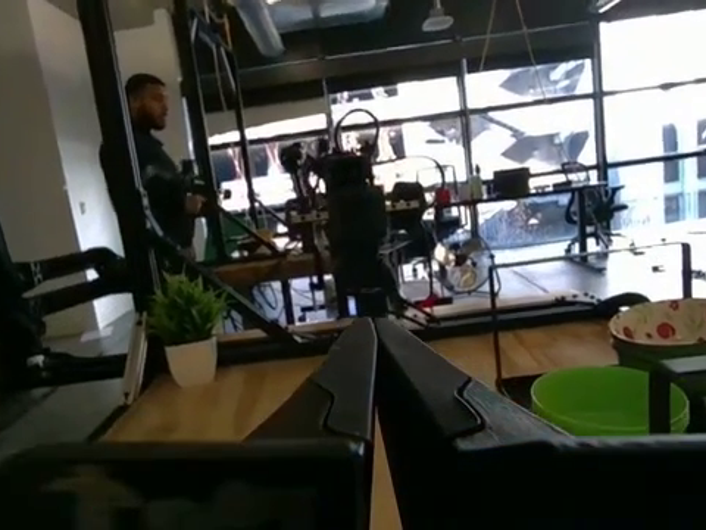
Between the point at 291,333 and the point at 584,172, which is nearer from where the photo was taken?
the point at 291,333

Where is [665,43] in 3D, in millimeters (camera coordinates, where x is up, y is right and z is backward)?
(1897, 2677, -4151)

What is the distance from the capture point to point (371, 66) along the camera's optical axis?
4309 mm

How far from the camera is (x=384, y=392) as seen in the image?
9.0cm

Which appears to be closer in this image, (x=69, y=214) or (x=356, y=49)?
(x=69, y=214)

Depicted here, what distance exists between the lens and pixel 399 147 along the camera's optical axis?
441.2cm

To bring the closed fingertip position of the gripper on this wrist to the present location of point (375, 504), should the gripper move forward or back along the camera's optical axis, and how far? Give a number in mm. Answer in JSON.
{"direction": "forward", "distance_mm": 292}

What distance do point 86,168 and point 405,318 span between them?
374.8 centimetres

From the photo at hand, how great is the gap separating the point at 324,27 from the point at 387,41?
0.581 meters

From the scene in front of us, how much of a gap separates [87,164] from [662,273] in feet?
14.686

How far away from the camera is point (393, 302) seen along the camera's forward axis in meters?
0.769

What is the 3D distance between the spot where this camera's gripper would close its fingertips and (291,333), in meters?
0.688

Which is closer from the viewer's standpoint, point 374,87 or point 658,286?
point 658,286

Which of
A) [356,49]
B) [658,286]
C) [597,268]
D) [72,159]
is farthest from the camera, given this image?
[356,49]

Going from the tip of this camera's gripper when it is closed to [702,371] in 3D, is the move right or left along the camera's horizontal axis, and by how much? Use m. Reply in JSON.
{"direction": "right", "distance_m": 0.167}

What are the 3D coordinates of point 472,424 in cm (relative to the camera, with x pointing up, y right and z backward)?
(-2.0, 1.5, -6.1)

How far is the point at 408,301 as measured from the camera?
0.807 metres

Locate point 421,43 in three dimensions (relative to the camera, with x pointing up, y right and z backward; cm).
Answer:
(196.9, 60.6, -426.9)

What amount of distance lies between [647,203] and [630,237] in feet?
1.088

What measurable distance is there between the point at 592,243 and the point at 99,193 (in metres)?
4.202

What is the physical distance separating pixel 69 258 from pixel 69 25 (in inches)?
150.60

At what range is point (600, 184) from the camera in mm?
4258

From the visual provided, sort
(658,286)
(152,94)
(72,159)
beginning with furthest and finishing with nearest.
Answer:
(72,159)
(658,286)
(152,94)

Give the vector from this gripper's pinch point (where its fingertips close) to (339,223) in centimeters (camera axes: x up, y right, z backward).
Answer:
(7.0, -2.5, -49.2)

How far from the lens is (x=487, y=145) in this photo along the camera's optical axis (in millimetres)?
4377

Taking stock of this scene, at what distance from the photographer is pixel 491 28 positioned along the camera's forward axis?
13.898 ft

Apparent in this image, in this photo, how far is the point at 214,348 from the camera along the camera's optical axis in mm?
716
